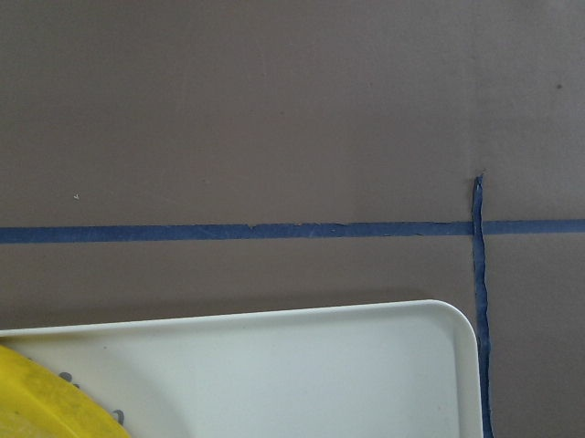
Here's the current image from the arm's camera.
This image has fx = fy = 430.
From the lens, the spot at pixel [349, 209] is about 29.7 cm away.
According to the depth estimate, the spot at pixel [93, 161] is 27.0 cm from the camera.
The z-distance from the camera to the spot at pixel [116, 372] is 26.1 cm.
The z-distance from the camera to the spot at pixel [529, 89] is 32.8 cm.
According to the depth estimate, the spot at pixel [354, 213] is 29.7 cm from the camera.
